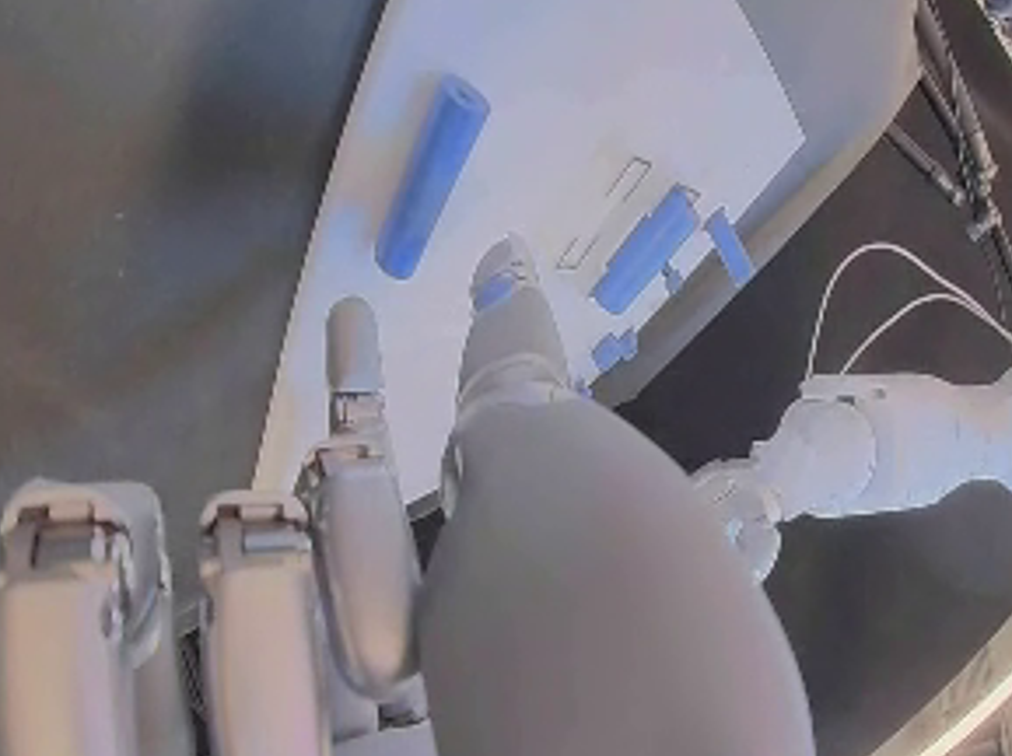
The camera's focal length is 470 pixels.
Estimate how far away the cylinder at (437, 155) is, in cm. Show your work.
True span ≈ 4.8 cm
Opposite edges: (386, 266), (470, 86)
Span in the image = √((470 - 386)² + (266 - 86)²) = 199 px
Distance from the camera = focal length × true span / span in the image = 470 × 4.8 / 199 = 11.3 cm
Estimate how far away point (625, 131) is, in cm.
17.1
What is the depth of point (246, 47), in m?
0.081
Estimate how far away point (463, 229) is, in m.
0.168
